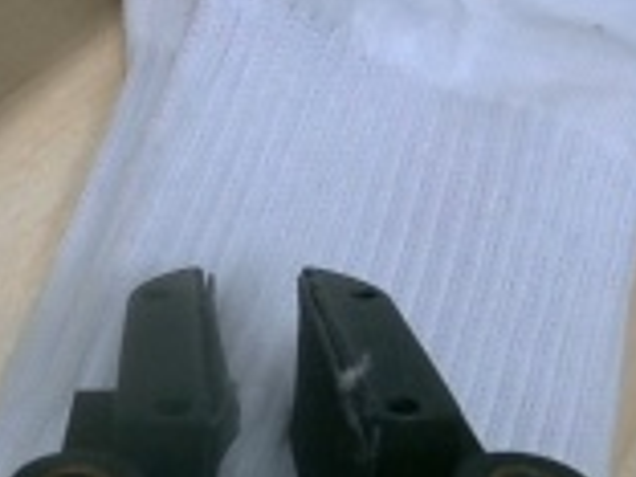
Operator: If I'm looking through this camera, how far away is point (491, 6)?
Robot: 16.5 cm.
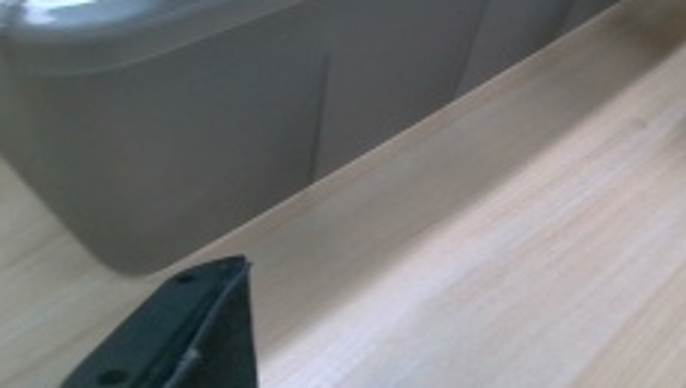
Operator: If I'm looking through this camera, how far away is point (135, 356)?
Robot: 7.0 cm.
